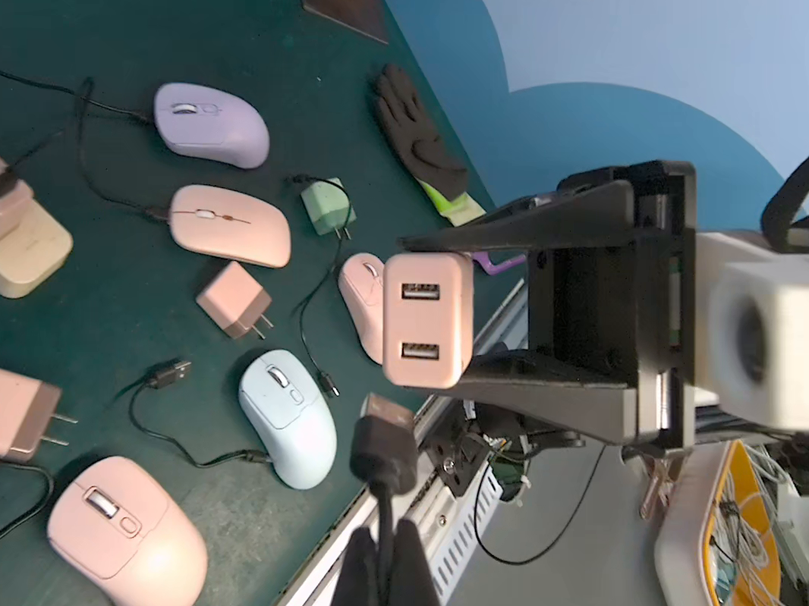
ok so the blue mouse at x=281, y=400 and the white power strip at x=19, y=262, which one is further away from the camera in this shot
The blue mouse.

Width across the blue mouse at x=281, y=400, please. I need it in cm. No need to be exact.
6 centimetres.

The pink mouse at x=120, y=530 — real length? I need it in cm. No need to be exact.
10 centimetres.

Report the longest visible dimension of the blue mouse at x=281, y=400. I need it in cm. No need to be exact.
10 centimetres.

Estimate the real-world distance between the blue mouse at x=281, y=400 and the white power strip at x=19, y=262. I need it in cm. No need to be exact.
20 centimetres.

